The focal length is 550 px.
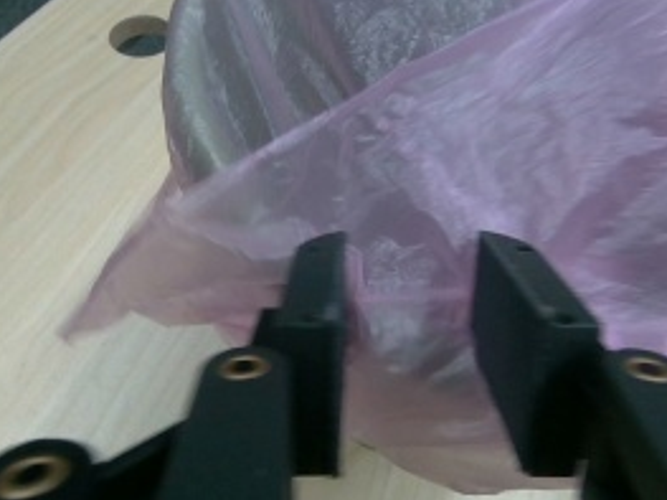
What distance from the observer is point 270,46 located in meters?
0.16

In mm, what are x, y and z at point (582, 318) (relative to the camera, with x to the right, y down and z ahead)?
(34, 9, 74)

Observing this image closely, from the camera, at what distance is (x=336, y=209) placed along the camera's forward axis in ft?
0.41

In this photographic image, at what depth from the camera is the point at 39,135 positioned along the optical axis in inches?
14.89

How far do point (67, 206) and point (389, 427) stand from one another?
0.30 m

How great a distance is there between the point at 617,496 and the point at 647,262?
0.246 ft

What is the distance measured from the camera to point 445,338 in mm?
109

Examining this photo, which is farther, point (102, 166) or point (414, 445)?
point (102, 166)

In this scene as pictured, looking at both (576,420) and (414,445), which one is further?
(414,445)

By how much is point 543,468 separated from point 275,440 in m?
0.04

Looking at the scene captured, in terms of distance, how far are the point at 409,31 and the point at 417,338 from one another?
0.10m

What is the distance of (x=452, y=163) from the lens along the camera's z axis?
0.13m

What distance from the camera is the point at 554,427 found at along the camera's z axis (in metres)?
0.08

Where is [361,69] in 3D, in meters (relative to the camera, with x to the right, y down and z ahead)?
(0.008, -0.050, 0.153)

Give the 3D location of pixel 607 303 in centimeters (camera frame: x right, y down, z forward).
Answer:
(5.9, 1.2, 11.6)

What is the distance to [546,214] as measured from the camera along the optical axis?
0.13m

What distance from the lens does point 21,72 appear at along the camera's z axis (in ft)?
1.33

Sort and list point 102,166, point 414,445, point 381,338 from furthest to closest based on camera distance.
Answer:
1. point 102,166
2. point 414,445
3. point 381,338

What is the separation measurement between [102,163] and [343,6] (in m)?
0.26

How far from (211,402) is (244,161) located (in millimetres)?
71

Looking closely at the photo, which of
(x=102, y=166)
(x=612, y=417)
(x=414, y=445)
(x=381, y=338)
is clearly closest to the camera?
(x=612, y=417)

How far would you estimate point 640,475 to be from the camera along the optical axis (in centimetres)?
5.7
